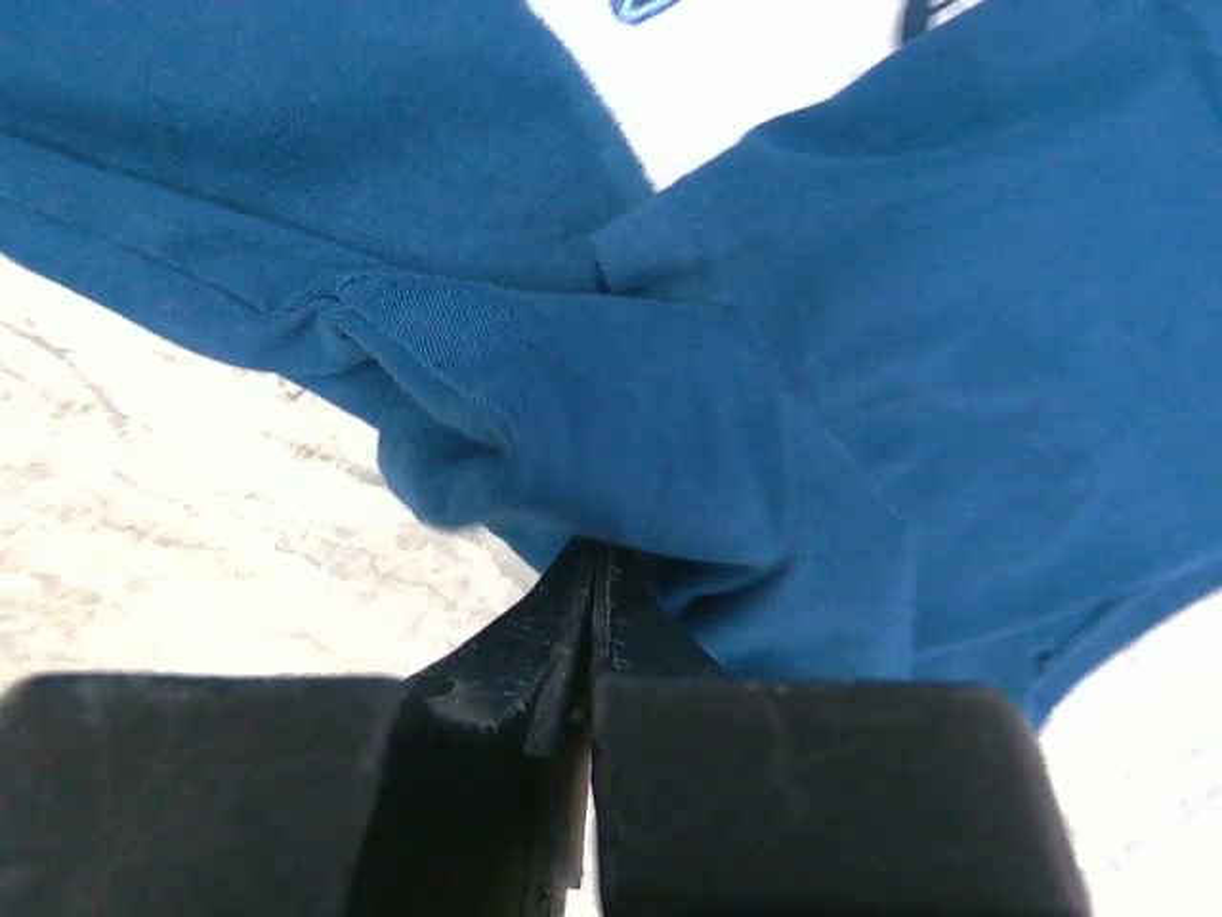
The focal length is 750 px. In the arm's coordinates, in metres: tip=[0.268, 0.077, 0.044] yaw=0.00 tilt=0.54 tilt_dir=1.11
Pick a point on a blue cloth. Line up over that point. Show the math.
Blue cloth: at (881, 377)
Spot straight below the gripper: (572, 486)
Gap right in the picture ≈ 0.072 m
Gap up in the picture ≈ 0.023 m
Picture right, in the arm's axes = (cos(yaw), sin(yaw)) = (cos(0.00), sin(0.00)) = (1.000, 0.000)
Picture up, in the arm's axes = (-sin(yaw), cos(yaw)) = (0.000, 1.000)
Move = gap right · picture right + gap up · picture up = 0.072 · (1.000, 0.000) + 0.023 · (0.000, 1.000) = (0.072, 0.023) m
Target = tip + move = (0.268, 0.077) + (0.072, 0.023) = (0.340, 0.100) m
Length of the move = √(0.072² + 0.023²) = 0.076 m
Lined up before moving (within 0.02 m)? 0.076 ≥ 0.02, so no
